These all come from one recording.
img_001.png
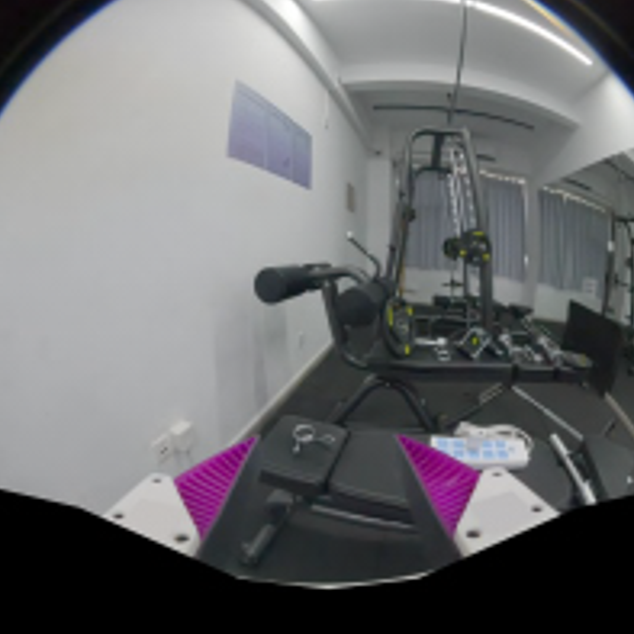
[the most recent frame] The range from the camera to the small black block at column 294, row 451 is 0.70 m.
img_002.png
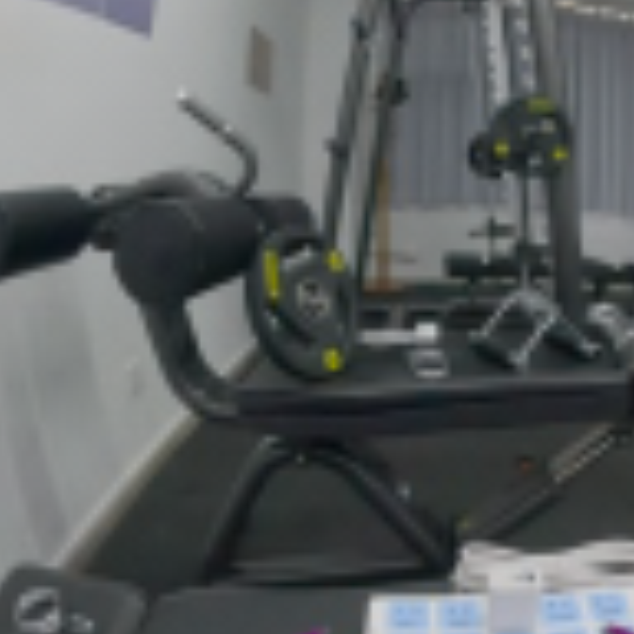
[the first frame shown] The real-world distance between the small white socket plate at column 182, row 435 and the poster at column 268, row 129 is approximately 1.54 m.
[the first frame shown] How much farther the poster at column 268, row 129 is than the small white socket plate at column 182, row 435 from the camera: 0.37 m.
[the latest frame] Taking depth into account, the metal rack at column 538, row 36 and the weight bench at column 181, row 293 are 1.90 m apart.
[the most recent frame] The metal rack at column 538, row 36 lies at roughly 1.96 m from the camera.
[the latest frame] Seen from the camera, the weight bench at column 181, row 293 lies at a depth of 0.73 m.
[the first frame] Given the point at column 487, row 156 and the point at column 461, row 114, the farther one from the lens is the point at column 487, row 156.
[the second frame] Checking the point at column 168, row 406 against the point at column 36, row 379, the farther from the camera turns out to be the point at column 168, row 406.
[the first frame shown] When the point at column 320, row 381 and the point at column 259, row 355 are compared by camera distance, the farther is the point at column 320, row 381.
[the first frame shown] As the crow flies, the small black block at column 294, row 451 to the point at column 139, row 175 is 0.95 m.
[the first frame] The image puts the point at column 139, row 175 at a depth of 0.65 m.
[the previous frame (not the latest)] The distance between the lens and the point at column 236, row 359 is 1.34 m.
